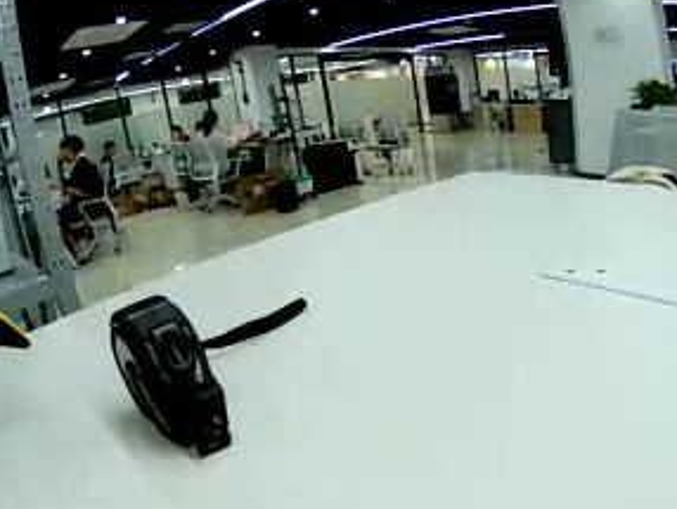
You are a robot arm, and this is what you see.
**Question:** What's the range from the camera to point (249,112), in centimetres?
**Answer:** 570.6 centimetres

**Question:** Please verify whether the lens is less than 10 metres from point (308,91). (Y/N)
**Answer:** Y

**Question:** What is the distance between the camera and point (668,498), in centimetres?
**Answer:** 19.1 centimetres

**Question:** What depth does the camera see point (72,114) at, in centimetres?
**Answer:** 522.9 centimetres

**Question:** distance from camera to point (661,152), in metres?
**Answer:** 1.038 metres

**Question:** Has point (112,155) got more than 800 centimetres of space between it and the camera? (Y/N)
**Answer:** N

